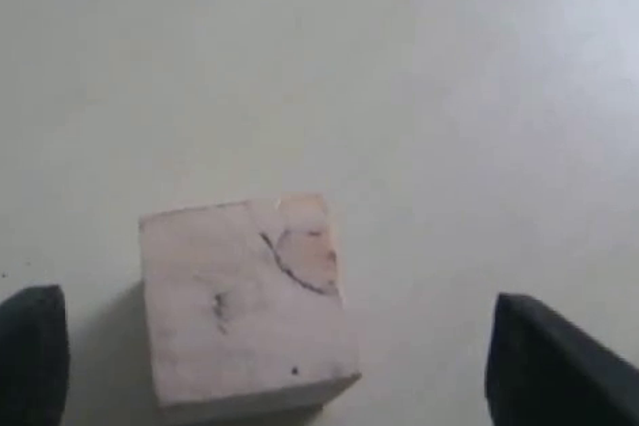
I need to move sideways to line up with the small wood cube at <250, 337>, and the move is 7 mm to the left.
